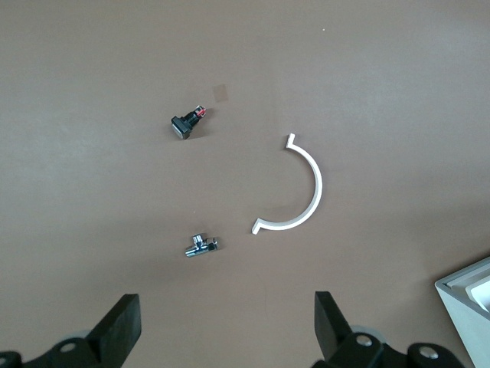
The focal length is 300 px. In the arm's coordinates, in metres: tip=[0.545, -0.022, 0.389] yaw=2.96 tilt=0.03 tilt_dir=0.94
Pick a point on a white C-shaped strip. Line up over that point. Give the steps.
White C-shaped strip: pixel (261, 224)
Going straight down, the gripper lands at: (245, 195)
Offset right in the picture ≈ 0.030 m
Offset up in the picture ≈ -0.052 m
Picture right, in the arm's axes = (cos(yaw), sin(yaw)) = (cos(2.96), sin(2.96)) = (-0.984, 0.181)
Picture up, in the arm's axes = (-sin(yaw), cos(yaw)) = (-0.181, -0.984)
Move = offset right · picture right + offset up · picture up = 0.030 · (-0.984, 0.181) + (-0.052) · (-0.181, -0.984) = (-0.020, 0.057) m
Target = tip + move = (0.545, -0.022) + (-0.020, 0.057) = (0.525, 0.035) m
Length of the move = √((-0.020)² + 0.057²) = 0.060 m
Lined up before the move (within 0.02 m)? 0.060 ≥ 0.02, so no
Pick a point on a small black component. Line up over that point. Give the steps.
Small black component: pixel (182, 124)
Going straight down, the gripper lands at: (245, 195)
Offset right in the picture ≈ -0.103 m
Offset up in the picture ≈ 0.129 m
Picture right, in the arm's axes = (cos(yaw), sin(yaw)) = (cos(2.96), sin(2.96)) = (-0.984, 0.181)
Picture up, in the arm's axes = (-sin(yaw), cos(yaw)) = (-0.181, -0.984)
Move = offset right · picture right + offset up · picture up = -0.103 · (-0.984, 0.181) + 0.129 · (-0.181, -0.984) = (0.078, -0.146) m
Target = tip + move = (0.545, -0.022) + (0.078, -0.146) = (0.623, -0.168) m
Length of the move = √(0.078² + (-0.146)²) = 0.166 m
Lined up before the move (within 0.02 m)? 0.166 ≥ 0.02, so no
